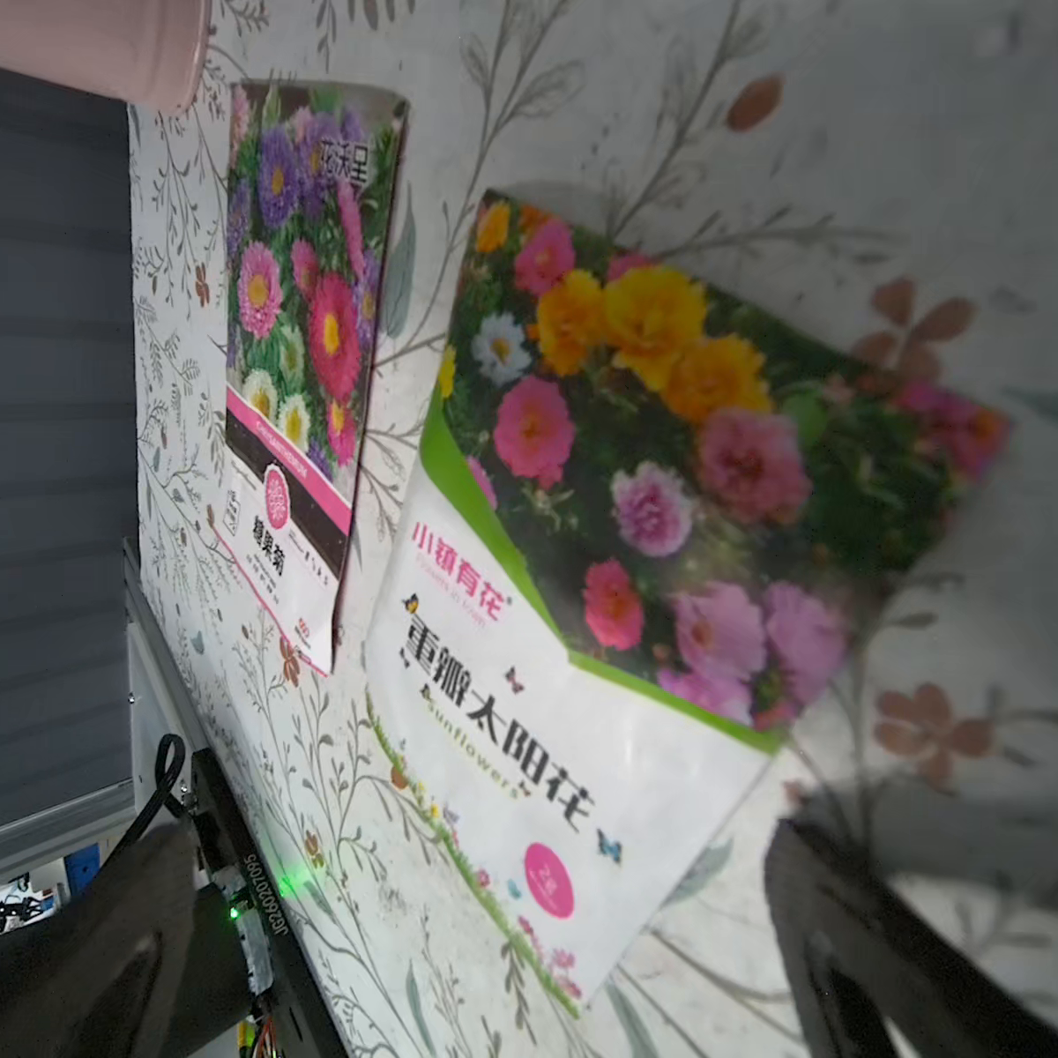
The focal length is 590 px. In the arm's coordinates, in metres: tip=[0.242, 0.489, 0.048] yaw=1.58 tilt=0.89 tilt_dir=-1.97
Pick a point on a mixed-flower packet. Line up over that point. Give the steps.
Mixed-flower packet: at (683, 490)
Going straight down, the gripper lands at: (625, 774)
Error right in the image: about 0.010 m
Error up in the image: about 0.054 m
Image right, in the arm's axes = (cos(yaw), sin(yaw)) = (cos(1.58), sin(1.58)) = (-0.009, 1.000)
Image up, in the arm's axes = (-sin(yaw), cos(yaw)) = (-1.000, -0.009)
Move = error right * image right + error up * image up = 0.010 * (-0.009, 1.000) + 0.054 * (-1.000, -0.009) = (-0.054, 0.010) m
Target = tip + move = (0.242, 0.489) + (-0.054, 0.010) = (0.188, 0.499) m
Length of the move = sqrt((-0.054)^2 + 0.010^2) = 0.055 m
Already lined up (within 0.02 m)? 0.055 >= 0.02, so no
